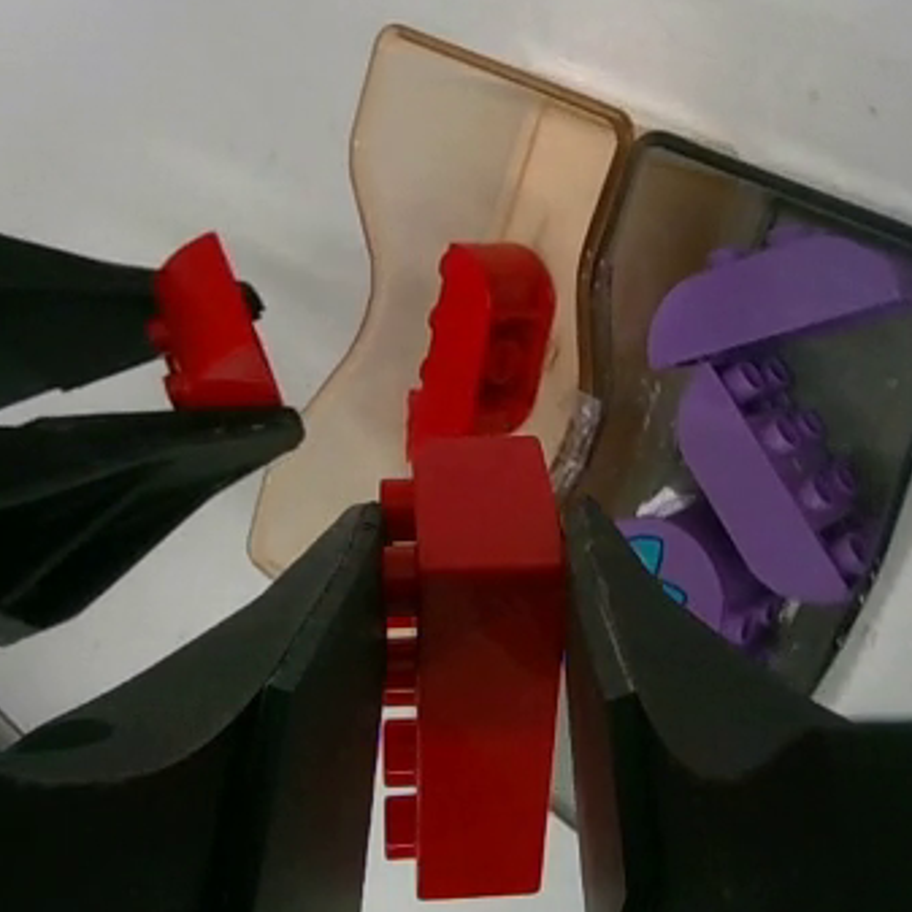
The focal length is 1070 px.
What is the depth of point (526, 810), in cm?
15.1
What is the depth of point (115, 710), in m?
0.079
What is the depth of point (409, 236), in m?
0.303
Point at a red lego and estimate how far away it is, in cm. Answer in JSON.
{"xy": [472, 526], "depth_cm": 13.6}
